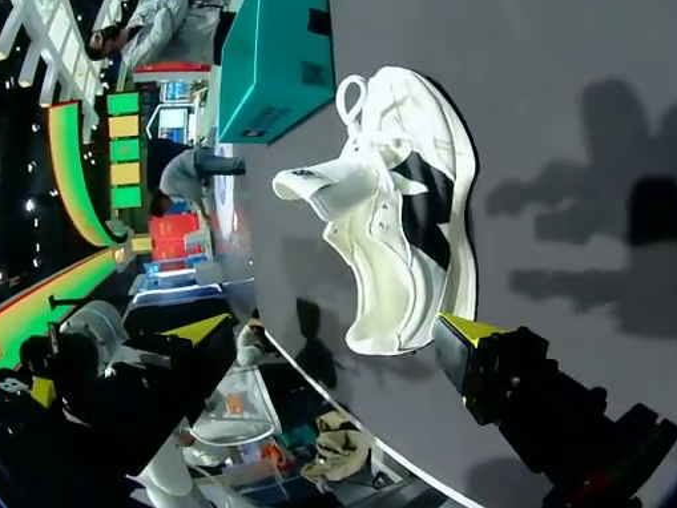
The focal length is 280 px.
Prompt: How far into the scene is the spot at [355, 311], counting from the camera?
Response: 46 centimetres

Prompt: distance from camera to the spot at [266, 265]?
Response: 86 centimetres

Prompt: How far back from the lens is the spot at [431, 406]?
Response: 33 centimetres

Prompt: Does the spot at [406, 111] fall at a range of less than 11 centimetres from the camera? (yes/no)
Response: No

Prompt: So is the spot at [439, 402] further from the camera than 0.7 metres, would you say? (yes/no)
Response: No

